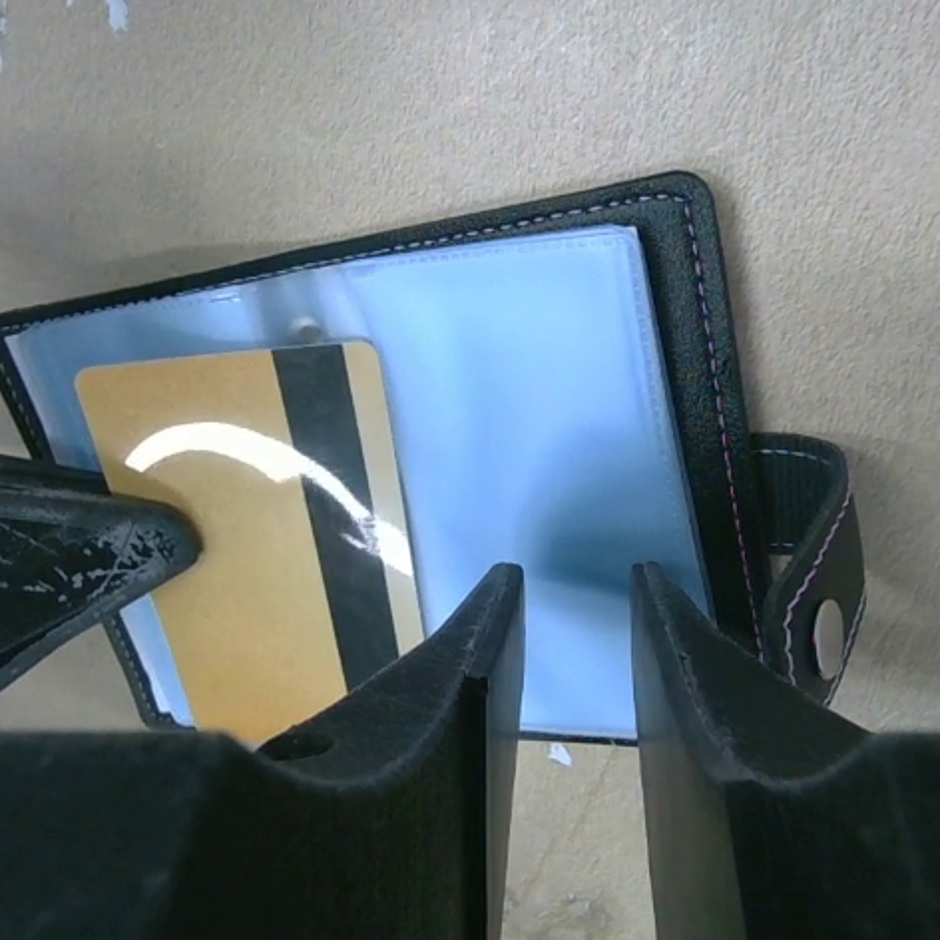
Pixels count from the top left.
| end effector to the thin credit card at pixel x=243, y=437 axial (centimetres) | 2.8 |
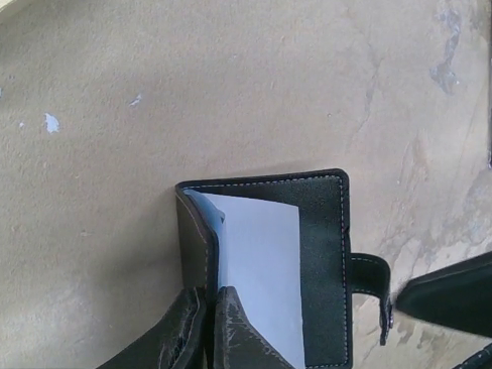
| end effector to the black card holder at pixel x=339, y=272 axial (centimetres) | 3.7 |
